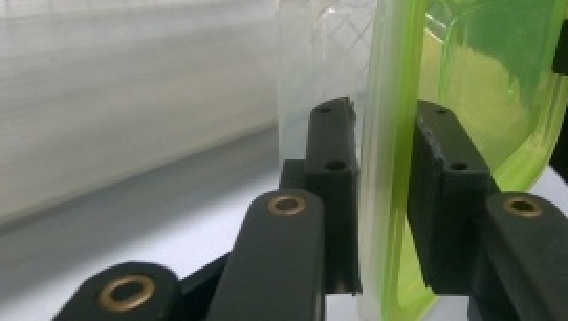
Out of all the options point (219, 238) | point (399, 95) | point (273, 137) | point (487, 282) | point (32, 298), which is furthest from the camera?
point (273, 137)

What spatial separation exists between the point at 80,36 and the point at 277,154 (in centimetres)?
16.5

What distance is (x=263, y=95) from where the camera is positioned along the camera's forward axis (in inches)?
15.24

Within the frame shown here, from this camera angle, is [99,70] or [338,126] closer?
[338,126]

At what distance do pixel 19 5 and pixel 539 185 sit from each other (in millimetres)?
537

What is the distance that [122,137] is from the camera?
314mm

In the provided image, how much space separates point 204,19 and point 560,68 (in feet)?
0.975

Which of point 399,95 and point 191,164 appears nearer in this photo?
point 399,95

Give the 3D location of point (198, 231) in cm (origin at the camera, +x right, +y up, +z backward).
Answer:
(-5.6, -4.7, -31.7)

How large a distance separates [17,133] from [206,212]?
0.120 meters

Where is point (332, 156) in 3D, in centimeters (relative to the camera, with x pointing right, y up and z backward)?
(0.9, 0.1, -8.7)

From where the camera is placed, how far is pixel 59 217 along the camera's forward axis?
0.288 metres

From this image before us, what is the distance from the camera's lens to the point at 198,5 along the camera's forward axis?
1.352ft

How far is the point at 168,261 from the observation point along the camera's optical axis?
0.299m

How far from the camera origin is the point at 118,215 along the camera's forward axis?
0.991 feet

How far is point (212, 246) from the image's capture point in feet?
1.033

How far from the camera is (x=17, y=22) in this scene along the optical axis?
0.328m

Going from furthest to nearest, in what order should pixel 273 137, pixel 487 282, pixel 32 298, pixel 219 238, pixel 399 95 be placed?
pixel 273 137 > pixel 219 238 > pixel 32 298 > pixel 399 95 > pixel 487 282

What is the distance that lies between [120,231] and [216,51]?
0.171 meters

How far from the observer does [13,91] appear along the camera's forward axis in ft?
0.987

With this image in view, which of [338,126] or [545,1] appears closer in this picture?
[338,126]

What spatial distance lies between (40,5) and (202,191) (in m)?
0.174

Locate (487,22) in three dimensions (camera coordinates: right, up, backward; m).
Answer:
(0.082, 0.056, -0.174)
